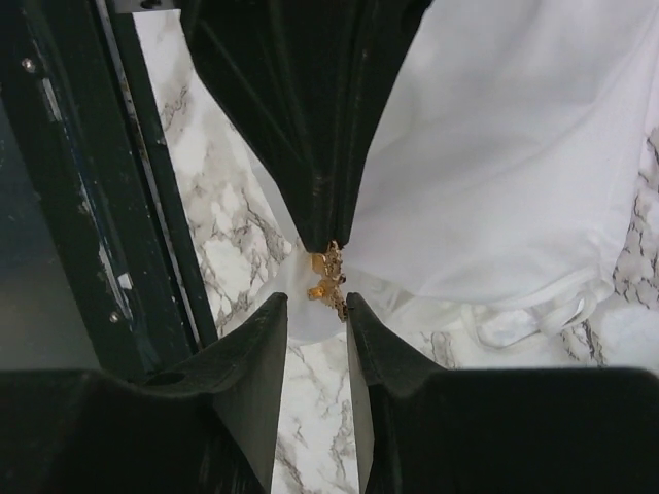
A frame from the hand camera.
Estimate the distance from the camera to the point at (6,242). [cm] 42.2 cm
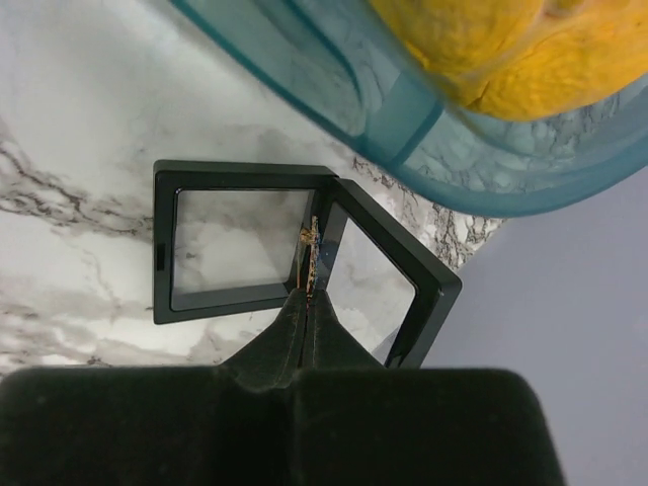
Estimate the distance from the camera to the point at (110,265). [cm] 15.1 cm
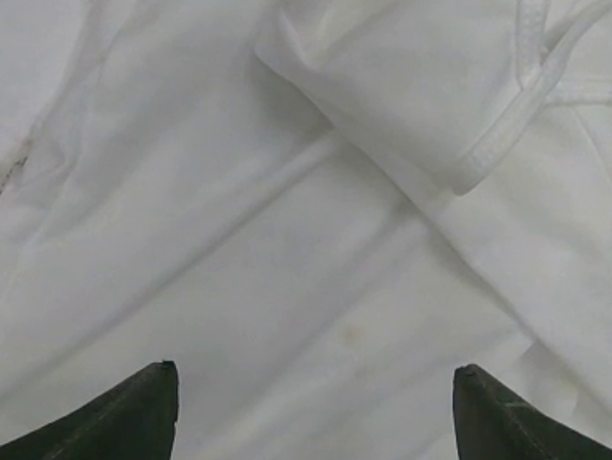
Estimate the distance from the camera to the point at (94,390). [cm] 20.4 cm
